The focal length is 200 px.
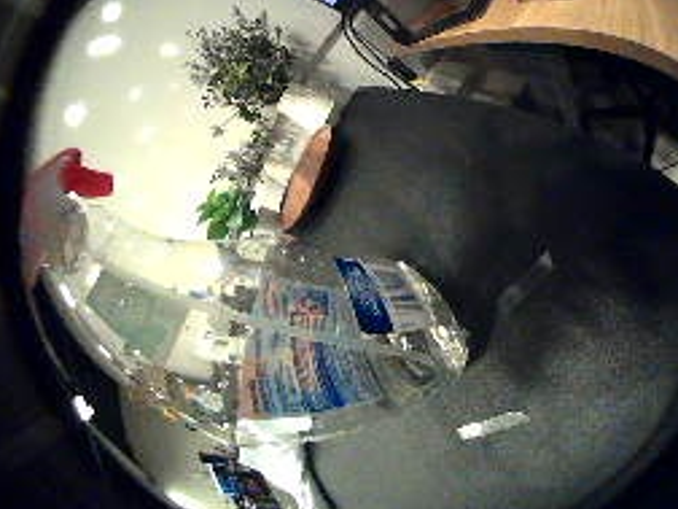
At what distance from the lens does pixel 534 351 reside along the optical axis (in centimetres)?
7.6

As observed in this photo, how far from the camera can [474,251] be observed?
120 millimetres

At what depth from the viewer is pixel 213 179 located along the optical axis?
0.530m

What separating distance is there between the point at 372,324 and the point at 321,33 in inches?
26.99

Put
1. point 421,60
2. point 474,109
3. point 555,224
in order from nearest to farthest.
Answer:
1. point 555,224
2. point 474,109
3. point 421,60

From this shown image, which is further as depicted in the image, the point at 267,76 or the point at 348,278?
the point at 267,76

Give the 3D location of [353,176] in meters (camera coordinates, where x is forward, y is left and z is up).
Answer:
(0.307, -0.021, 0.124)

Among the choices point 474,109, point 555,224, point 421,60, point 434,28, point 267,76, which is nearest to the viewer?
point 555,224

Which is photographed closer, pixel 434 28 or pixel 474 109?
pixel 474 109

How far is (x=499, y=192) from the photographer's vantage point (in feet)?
0.351

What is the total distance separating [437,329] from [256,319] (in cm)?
8.7

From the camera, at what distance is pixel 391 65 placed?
0.839 ft

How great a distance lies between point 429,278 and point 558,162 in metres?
0.127

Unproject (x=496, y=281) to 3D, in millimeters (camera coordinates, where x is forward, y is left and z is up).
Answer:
(104, -96, -22)

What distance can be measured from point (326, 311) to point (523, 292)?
0.108 m

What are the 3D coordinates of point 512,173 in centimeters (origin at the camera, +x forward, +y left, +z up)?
(9.8, -11.8, 5.1)

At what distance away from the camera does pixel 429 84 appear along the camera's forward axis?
467 millimetres

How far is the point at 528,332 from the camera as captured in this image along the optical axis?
3.18 inches

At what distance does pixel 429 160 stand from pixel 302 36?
565 mm

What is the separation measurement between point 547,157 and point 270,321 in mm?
175

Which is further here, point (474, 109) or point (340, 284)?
point (474, 109)

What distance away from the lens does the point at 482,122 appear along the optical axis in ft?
0.393

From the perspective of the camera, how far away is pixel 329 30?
0.350 metres
